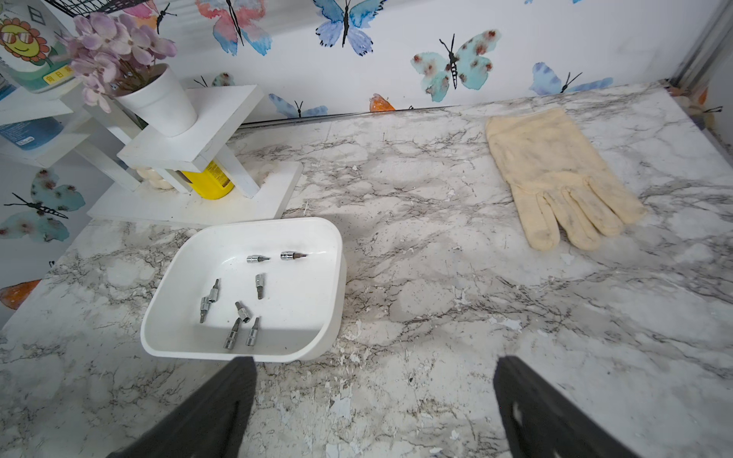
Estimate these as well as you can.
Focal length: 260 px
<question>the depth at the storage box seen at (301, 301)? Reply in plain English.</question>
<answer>Estimated at 34.7 centimetres.</answer>
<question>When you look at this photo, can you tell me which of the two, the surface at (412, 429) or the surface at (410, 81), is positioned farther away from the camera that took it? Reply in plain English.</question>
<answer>My answer is the surface at (410, 81).</answer>
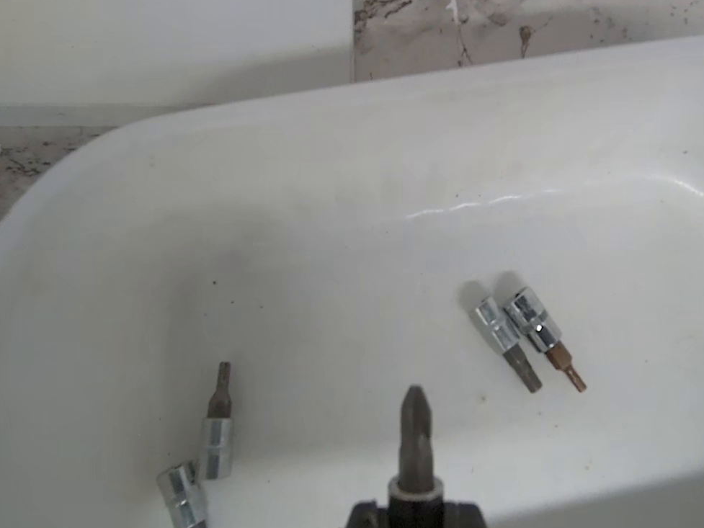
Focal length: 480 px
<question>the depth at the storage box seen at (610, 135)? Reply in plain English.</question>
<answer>Estimated at 14.5 centimetres.</answer>
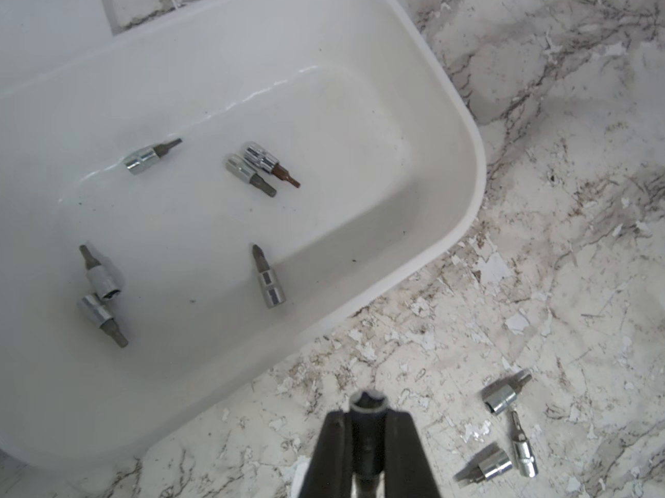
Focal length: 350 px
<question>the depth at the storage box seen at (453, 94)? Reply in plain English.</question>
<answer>Estimated at 17.1 centimetres.</answer>
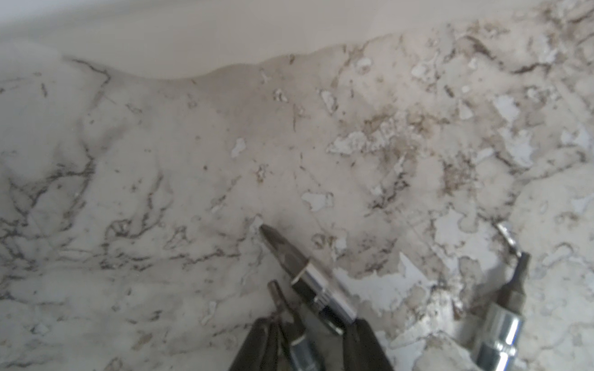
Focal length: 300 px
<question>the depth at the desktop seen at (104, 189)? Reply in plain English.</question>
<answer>Estimated at 10.4 centimetres.</answer>
